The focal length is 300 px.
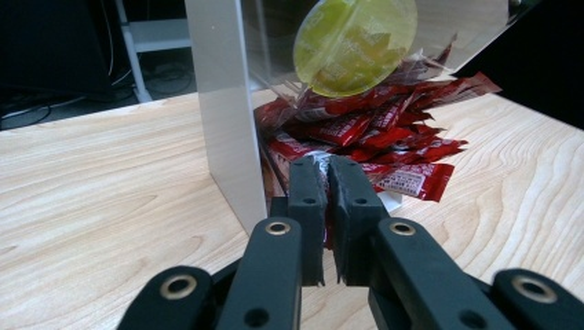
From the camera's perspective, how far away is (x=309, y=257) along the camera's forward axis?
0.265 ft

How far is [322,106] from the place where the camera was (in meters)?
0.144

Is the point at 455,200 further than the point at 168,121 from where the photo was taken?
No

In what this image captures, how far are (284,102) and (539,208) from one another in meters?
0.292

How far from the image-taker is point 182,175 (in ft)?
0.942

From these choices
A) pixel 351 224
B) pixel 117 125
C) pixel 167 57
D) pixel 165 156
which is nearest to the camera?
pixel 351 224

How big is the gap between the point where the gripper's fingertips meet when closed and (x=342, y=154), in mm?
64

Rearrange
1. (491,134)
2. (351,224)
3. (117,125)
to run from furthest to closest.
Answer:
(491,134) → (117,125) → (351,224)

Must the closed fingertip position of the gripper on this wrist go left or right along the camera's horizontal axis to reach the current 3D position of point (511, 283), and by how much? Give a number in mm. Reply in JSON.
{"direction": "right", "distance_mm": 31}

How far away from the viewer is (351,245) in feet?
0.264

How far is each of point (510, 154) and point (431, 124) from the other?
9.6 centimetres

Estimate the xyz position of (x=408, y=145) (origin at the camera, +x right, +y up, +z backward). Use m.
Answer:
(0.070, 0.012, -0.181)

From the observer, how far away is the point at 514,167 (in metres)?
0.338

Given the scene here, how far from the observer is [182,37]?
1.634 metres

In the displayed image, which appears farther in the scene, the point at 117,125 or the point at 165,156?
the point at 117,125

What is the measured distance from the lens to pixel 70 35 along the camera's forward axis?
1.214 metres

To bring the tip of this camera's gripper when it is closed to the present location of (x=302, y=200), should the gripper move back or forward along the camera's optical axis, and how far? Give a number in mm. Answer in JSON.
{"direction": "back", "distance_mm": 31}

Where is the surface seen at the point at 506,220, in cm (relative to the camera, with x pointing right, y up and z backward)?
(19.6, -5.1, -27.2)

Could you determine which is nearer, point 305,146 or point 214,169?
point 305,146

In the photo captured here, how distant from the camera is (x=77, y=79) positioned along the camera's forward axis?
52.90 inches

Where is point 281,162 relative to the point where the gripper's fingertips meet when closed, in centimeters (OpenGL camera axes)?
(-1.5, 0.9, -4.8)

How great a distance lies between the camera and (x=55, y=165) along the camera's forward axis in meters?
0.284

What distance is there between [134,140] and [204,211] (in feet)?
0.442

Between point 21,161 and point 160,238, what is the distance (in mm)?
177

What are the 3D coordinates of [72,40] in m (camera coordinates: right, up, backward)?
(-0.911, 0.519, -1.228)

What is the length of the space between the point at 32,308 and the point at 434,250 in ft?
0.779

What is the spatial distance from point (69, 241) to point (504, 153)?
1.476 feet
